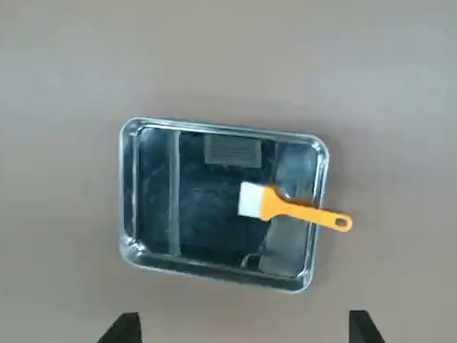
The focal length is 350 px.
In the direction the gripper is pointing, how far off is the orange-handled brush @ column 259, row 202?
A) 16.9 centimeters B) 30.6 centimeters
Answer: B
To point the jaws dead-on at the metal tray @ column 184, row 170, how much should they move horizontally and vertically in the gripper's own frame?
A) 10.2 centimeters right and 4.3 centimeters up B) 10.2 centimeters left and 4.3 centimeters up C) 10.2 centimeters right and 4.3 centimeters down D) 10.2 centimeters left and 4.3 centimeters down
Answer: B
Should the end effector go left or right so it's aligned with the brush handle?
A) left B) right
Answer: B
